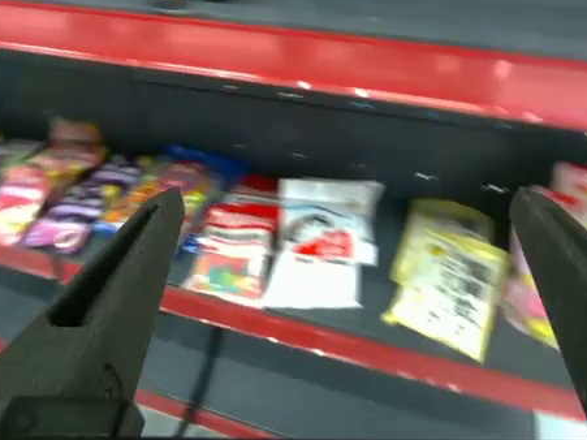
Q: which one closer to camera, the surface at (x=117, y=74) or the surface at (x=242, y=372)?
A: The surface at (x=117, y=74)
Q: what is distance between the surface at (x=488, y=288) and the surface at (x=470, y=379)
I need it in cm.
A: 13.1 cm
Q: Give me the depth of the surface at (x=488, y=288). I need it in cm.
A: 60.8 cm
